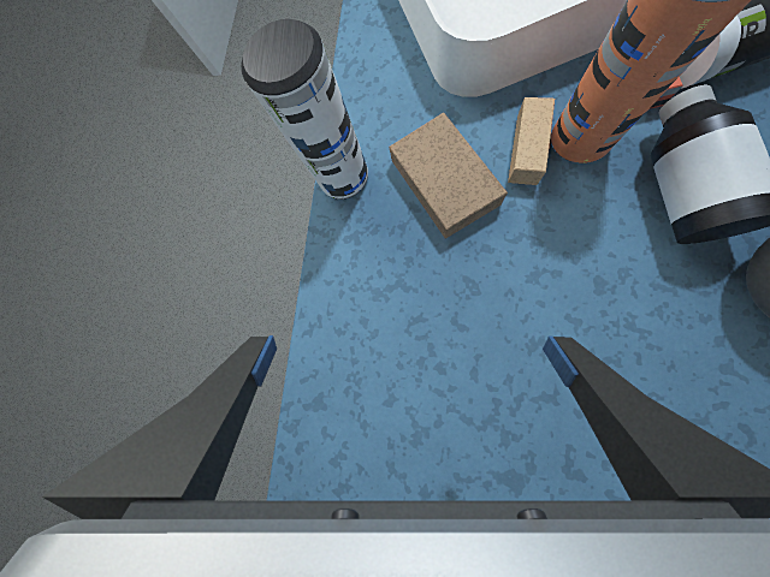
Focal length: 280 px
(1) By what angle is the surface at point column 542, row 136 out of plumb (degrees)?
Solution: 90
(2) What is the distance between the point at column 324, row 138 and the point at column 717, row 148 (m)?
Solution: 0.278
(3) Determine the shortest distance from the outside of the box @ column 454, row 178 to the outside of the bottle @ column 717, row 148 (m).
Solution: 0.118
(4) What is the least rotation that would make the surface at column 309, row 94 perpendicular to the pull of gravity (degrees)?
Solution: 90
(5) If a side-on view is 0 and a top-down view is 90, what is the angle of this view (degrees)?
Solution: 76
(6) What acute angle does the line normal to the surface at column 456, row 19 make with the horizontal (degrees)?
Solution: 90
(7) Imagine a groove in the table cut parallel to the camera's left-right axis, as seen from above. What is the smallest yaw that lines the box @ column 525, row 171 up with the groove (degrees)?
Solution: 78
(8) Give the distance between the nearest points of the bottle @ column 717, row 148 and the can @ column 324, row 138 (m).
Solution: 0.245
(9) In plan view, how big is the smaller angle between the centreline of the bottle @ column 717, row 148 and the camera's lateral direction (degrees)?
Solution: 85
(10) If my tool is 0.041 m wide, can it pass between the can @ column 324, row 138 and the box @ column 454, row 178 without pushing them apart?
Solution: no
